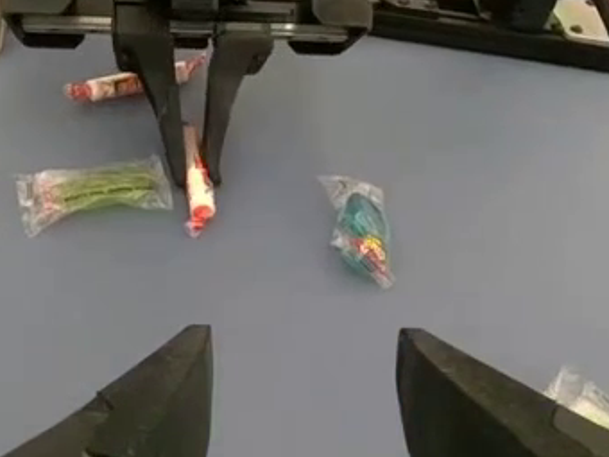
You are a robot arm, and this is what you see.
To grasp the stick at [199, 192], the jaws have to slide left.
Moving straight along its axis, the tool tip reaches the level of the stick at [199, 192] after 0.183 m.
